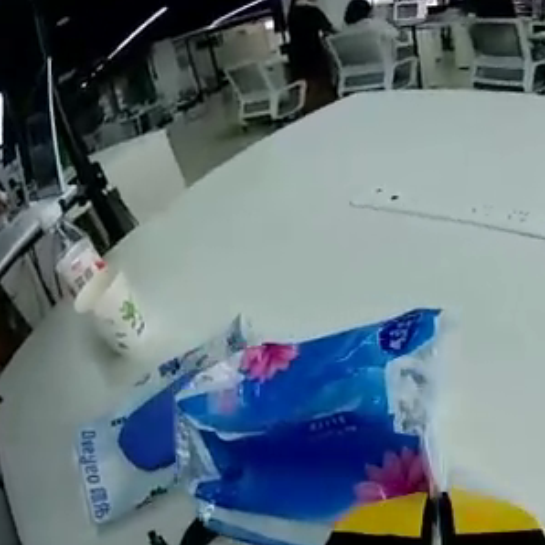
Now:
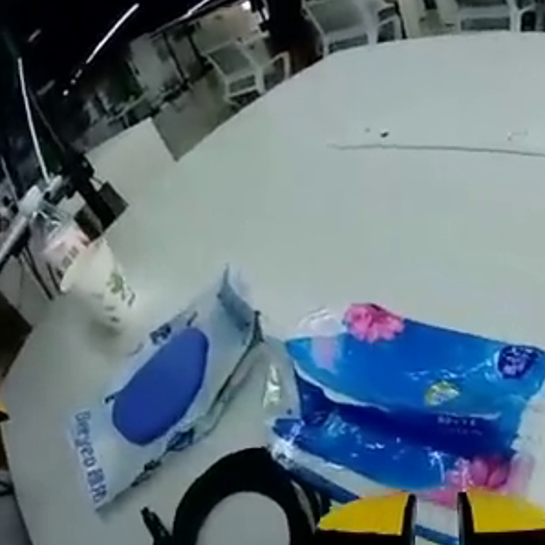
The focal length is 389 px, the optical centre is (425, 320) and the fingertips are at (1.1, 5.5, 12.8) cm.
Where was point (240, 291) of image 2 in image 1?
[249, 338]
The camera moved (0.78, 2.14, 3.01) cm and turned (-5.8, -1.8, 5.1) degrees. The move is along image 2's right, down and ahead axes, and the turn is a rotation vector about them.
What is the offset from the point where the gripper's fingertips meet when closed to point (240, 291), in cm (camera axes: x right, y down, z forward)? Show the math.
Match in image 1: (249, 338)
Lens distortion: too large to triangulate
Depth by eye ≈ 24.7 cm
Right of the camera ≈ -12.8 cm
Down from the camera ≈ -2.0 cm
From the fingertips = (right, down, depth) - fingertips = (-12.8, -2.0, 24.7) - (1.1, 5.5, 12.8) = (-13.9, -7.5, 11.9) cm
Is that point where the fingertips would close? no
